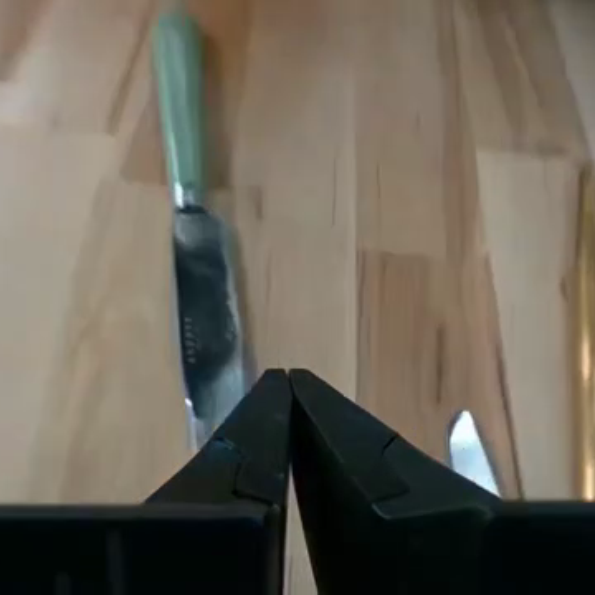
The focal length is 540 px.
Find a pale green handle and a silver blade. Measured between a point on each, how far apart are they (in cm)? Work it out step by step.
Pale green handle: at (177, 38), depth ≈ 21.9 cm
Silver blade: at (207, 299), depth ≈ 16.4 cm
Offset in the image plane ≈ 10.9 cm
Depth offset = 21.9 - 16.4 = 5.5 cm
Straight-line distance = √(offset in the image plane² + depth offset²) = √(10.9² + 5.5²) = 12.2 cm
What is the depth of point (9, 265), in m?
0.170
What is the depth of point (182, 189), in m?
0.186
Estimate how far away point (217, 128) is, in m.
0.201
